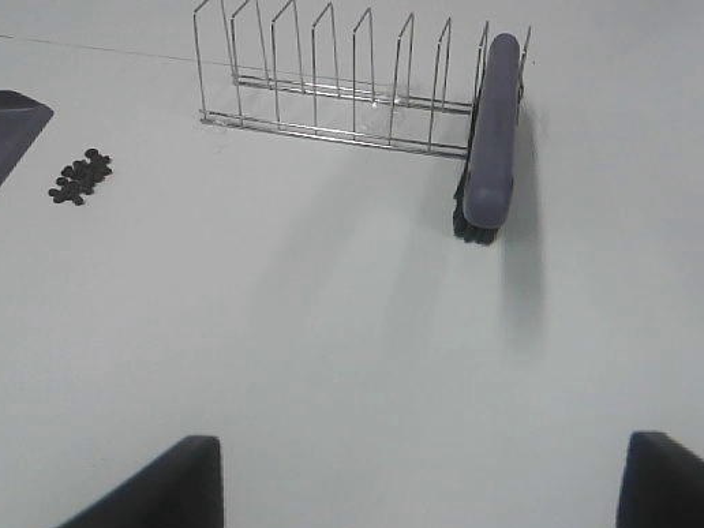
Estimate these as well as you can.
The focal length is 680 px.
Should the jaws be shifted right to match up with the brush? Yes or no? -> yes
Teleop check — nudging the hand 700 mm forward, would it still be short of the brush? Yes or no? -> no
